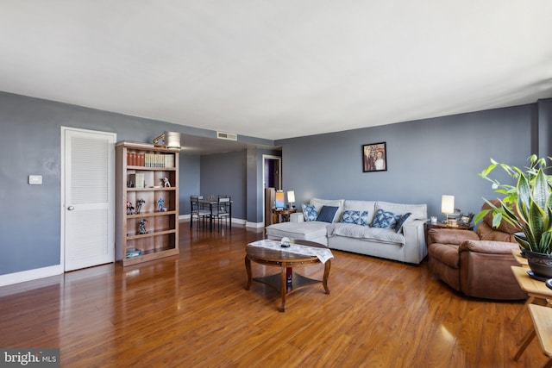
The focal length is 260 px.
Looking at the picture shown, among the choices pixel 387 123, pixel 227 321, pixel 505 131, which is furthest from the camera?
pixel 387 123

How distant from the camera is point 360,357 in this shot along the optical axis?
1.91 meters

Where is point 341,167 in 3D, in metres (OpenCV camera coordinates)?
(1.51, -0.37, 5.89)

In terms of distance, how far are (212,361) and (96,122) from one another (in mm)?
3928

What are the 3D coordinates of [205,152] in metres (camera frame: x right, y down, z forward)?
(-2.37, -1.04, 8.70)

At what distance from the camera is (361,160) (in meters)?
5.61

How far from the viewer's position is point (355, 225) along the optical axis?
4797 mm

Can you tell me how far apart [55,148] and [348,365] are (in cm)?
446

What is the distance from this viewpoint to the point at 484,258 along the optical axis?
278 cm

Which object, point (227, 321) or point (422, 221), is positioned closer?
point (227, 321)

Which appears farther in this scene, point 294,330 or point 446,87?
point 446,87

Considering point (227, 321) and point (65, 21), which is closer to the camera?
point (65, 21)

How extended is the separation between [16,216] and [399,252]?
547 cm

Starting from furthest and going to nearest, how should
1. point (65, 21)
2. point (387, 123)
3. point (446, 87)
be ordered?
point (387, 123) → point (446, 87) → point (65, 21)

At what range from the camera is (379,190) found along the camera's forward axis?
17.7 feet

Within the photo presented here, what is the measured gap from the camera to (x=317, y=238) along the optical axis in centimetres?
477

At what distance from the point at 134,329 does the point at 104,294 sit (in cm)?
104

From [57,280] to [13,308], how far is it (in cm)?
80

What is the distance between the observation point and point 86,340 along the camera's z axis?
6.91 ft

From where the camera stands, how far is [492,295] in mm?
2771

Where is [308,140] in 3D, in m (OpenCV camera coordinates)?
(0.81, -1.11, 6.49)

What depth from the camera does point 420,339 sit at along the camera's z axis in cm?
212

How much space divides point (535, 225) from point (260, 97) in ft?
10.1
